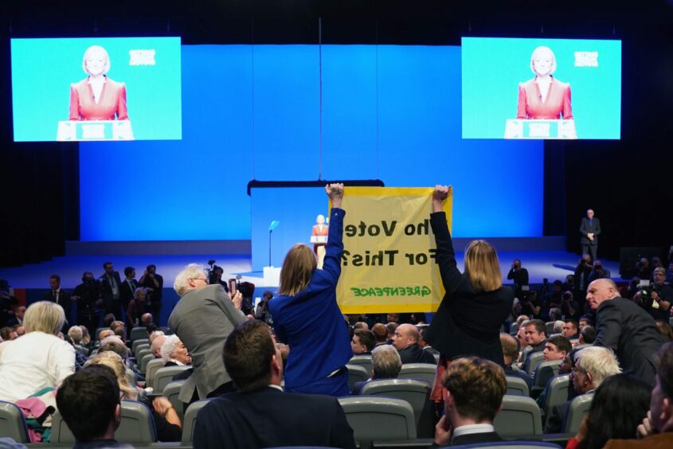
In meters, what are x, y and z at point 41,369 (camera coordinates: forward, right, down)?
(3.84, -1.46, 0.72)

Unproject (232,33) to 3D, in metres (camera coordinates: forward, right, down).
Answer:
(17.95, -2.39, -4.42)

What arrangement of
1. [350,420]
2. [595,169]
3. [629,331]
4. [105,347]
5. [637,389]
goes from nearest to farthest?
[637,389], [350,420], [629,331], [105,347], [595,169]

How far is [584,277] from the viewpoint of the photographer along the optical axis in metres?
12.0

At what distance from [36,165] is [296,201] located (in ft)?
20.6

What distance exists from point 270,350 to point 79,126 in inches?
450

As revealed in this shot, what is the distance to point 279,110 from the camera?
18.5m

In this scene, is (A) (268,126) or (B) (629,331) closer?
(B) (629,331)

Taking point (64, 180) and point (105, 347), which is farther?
point (64, 180)

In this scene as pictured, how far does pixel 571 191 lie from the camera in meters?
18.0

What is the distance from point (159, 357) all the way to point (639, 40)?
45.6 feet

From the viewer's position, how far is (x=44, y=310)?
3.95 metres

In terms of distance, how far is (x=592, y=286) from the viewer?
430 centimetres

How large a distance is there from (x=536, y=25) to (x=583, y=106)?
309 centimetres

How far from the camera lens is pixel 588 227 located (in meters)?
14.9

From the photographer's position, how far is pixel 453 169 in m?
19.0

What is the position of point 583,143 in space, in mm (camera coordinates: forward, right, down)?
(17750, 5629, -1843)

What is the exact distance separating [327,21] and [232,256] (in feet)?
19.3

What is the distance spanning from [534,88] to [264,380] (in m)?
12.0

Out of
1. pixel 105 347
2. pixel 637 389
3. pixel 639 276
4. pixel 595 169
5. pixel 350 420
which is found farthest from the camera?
pixel 595 169

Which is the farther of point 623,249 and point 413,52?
point 413,52

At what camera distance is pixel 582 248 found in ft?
48.6

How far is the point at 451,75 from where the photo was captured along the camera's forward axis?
18562 millimetres
